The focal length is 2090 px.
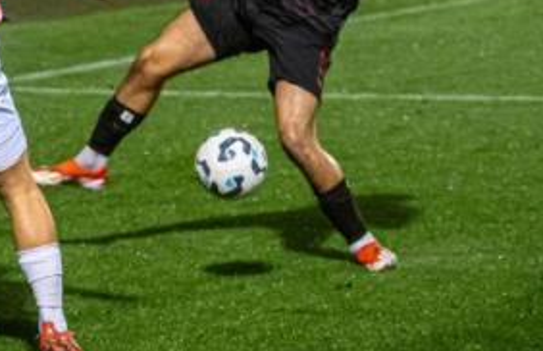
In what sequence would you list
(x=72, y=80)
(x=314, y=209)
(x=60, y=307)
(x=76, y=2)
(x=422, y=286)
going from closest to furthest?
(x=60, y=307)
(x=422, y=286)
(x=314, y=209)
(x=72, y=80)
(x=76, y=2)

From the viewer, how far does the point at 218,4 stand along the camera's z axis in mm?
8810

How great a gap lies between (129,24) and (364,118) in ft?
19.4

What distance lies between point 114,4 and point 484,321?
41.6ft

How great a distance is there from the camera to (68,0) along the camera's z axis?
20.0 metres

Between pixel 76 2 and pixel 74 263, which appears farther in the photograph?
pixel 76 2

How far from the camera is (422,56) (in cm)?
1492

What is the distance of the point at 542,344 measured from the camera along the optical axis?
6.86m

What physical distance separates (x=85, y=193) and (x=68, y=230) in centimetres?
84

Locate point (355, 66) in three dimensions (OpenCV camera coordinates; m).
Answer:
(0.58, -0.75, 14.44)

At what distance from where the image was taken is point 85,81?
45.9ft

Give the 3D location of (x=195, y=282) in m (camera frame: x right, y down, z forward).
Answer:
(-0.29, 0.40, 7.93)

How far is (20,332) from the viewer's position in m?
7.19

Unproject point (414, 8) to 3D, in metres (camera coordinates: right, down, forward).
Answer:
(1.27, -1.48, 18.62)

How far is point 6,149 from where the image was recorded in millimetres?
6621

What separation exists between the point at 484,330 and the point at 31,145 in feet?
16.0

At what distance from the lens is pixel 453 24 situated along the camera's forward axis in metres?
17.1

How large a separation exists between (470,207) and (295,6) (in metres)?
1.46

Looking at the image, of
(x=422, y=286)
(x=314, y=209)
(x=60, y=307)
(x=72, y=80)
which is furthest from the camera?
(x=72, y=80)

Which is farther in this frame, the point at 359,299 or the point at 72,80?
the point at 72,80

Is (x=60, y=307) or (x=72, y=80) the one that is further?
(x=72, y=80)

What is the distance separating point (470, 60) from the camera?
48.1 ft

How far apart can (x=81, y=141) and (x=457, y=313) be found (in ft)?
14.8
